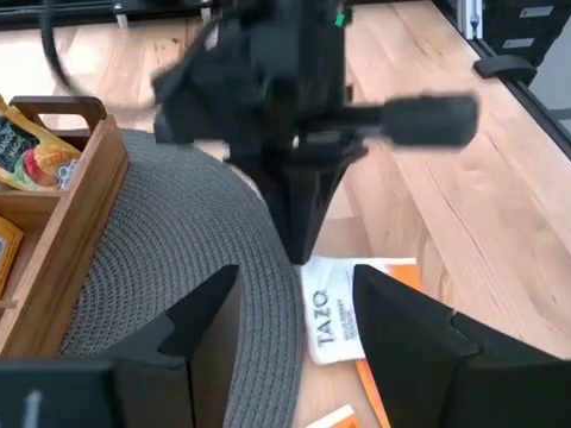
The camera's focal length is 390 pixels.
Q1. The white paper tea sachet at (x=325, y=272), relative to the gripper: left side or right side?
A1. The white paper tea sachet at (x=325, y=272) lies to the gripper's right.

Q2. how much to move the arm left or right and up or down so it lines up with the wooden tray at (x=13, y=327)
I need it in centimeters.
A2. To point right at the wooden tray, I need to shift 13.7 cm to the left and 6.3 cm down.

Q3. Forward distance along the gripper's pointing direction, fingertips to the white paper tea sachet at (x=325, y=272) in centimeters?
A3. The white paper tea sachet at (x=325, y=272) lies ahead of the gripper tips, along the gripper axis, by 14.0 cm.

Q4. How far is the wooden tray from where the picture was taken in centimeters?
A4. The distance between the camera and the wooden tray comes out to 19.3 cm.

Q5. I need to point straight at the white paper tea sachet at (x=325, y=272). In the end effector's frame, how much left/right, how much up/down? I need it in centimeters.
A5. The alignment correction needed for the white paper tea sachet at (x=325, y=272) in the gripper's own frame is 3.2 cm to the right and 7.1 cm down.

